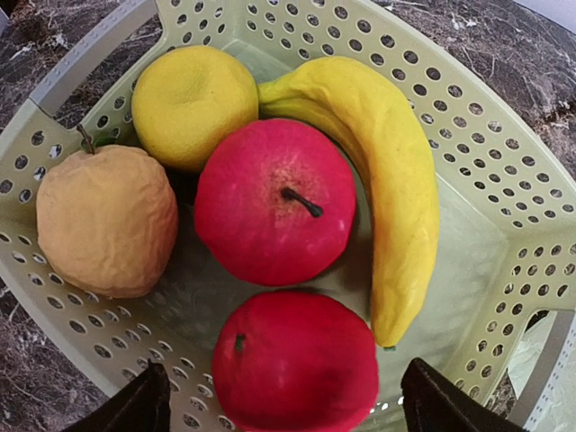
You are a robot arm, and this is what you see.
**Question:** Measure how far the point at (x=49, y=376) and the point at (x=50, y=221) are from each other. Give it in centimetres.
**Answer:** 13.7 centimeters

**Question:** How far would I have to move to get from the point at (x=76, y=148) to the point at (x=159, y=337) in a straight line, in centimetres?
**Answer:** 10.9 centimeters

**Question:** Looking at this photo, what's the depth of the point at (x=309, y=62), in centimetres?
**Answer:** 15.3 centimeters

**Question:** Checking: how far is the point at (x=76, y=358) from my camera right now, in centimetres?
**Answer:** 8.7 centimeters

**Question:** For this image, is the point at (x=263, y=128) less than 25 centimeters away from the camera? Return a boolean.
**Answer:** true

